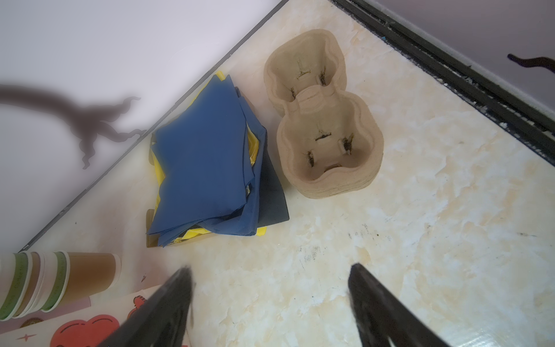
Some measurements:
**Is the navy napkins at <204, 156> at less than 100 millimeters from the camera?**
no

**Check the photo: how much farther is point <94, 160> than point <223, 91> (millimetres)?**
212

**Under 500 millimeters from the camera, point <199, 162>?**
yes

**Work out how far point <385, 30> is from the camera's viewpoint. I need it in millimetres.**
341

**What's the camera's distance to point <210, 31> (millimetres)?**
436

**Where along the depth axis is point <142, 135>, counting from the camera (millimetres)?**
532

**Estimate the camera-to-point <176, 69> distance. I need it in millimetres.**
460

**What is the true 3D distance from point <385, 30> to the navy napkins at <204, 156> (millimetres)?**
375

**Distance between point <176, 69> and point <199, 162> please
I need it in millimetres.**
264

